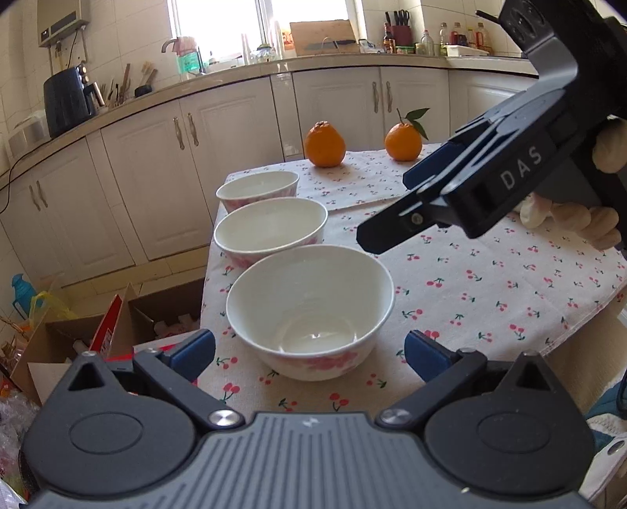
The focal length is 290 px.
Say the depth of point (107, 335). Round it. Around 0.57 m.
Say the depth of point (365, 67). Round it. Around 1.02 m.
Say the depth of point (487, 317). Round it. Around 0.21 m.
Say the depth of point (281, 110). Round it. Around 1.06 m.
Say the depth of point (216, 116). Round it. Around 1.02 m.
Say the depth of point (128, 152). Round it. Around 0.99 m.
